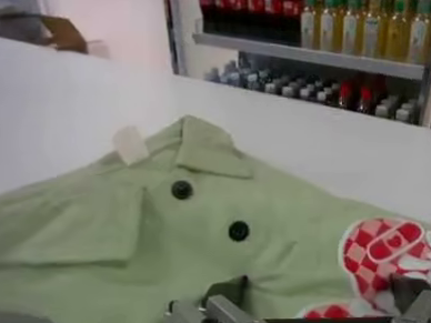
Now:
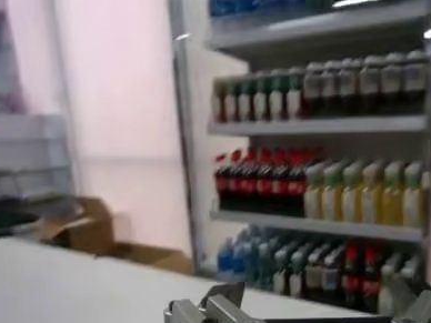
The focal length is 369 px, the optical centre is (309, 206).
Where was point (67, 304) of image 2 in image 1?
out of view
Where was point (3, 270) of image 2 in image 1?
out of view
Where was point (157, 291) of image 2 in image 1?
[90, 103]
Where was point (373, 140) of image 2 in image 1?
out of view
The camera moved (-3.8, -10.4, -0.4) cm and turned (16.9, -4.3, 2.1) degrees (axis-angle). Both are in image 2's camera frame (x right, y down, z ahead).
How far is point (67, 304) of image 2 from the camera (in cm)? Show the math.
In image 1: out of view, so can't triangulate
Depth by eye ≈ 53.2 cm
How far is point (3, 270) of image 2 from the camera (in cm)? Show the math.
In image 1: out of view, so can't triangulate
Depth by eye ≈ 64.3 cm
